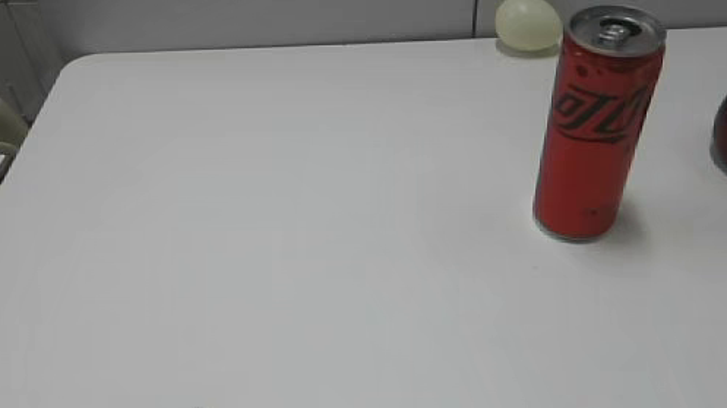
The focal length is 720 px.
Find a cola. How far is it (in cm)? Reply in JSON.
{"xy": [599, 123], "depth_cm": 39.4}
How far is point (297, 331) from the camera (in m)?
0.417
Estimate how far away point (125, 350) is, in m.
0.410
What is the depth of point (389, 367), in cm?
39.8
